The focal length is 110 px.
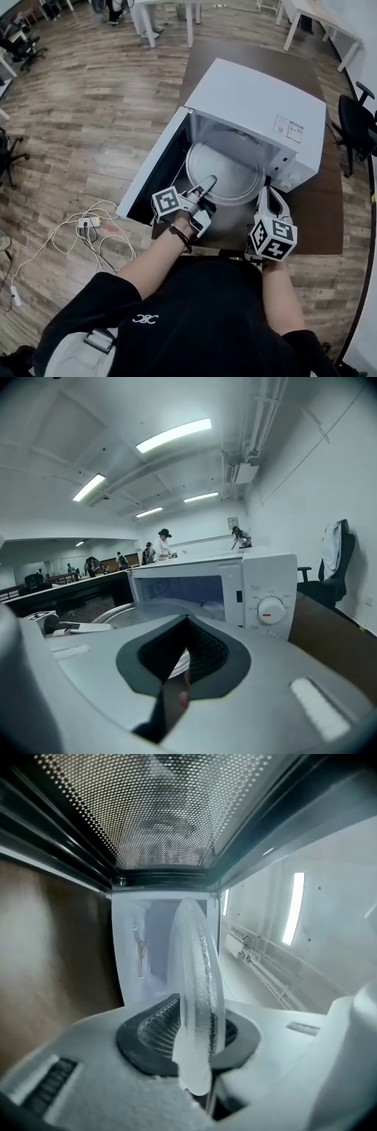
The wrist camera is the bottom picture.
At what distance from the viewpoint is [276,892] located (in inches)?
88.75

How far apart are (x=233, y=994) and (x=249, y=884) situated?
131.75 inches

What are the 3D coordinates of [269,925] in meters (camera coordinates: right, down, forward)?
(2.112, -0.439, 2.547)

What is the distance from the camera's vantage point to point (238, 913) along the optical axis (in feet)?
12.899

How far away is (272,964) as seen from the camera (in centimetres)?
229.9

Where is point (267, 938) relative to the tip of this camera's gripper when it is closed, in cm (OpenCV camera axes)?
(208.8, -15.3, 251.8)

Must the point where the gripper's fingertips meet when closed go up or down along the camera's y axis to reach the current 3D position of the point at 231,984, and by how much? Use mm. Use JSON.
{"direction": "down", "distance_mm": 914}

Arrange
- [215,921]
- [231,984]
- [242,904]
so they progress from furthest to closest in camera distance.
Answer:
[242,904] → [231,984] → [215,921]

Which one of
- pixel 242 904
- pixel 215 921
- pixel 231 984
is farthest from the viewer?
pixel 242 904

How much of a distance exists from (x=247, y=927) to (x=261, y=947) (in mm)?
890

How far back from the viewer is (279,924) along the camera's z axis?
7.456 ft

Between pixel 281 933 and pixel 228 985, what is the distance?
176.0 centimetres

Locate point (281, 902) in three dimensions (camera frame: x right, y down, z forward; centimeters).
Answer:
(222.2, -94.4, 217.7)

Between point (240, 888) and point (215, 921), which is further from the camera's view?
point (240, 888)

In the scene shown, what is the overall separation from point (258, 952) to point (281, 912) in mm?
1164

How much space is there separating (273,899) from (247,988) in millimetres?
2281

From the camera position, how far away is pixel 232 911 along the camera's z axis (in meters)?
4.216

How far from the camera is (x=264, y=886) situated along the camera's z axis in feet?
8.533

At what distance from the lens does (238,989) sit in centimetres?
228.2

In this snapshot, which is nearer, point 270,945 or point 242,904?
point 270,945

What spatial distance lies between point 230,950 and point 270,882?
222.0 cm

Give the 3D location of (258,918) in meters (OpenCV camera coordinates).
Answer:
(2.053, -0.709, 2.942)

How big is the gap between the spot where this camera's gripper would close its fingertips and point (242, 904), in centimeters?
427.9

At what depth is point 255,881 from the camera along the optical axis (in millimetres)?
2939

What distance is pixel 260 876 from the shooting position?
2.668m
